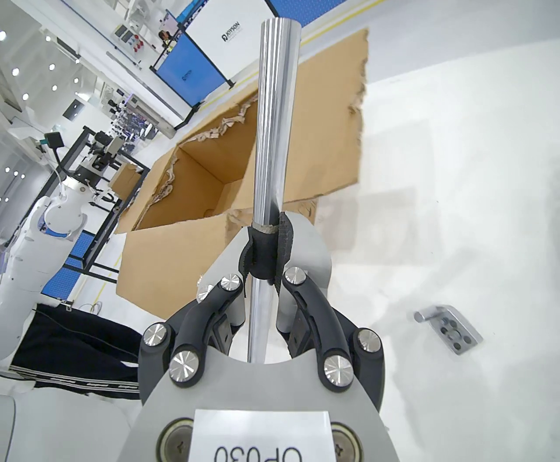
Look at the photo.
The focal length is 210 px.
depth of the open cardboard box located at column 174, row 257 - 0.277m
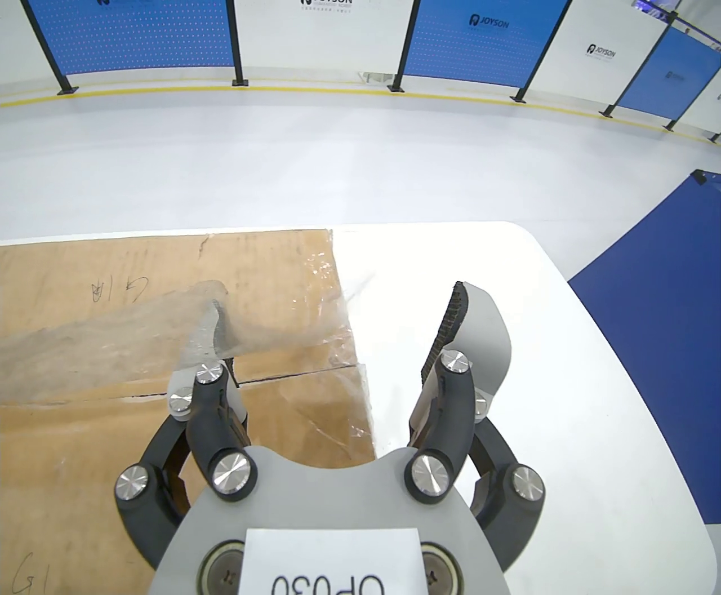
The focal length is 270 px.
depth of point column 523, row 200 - 1.766m
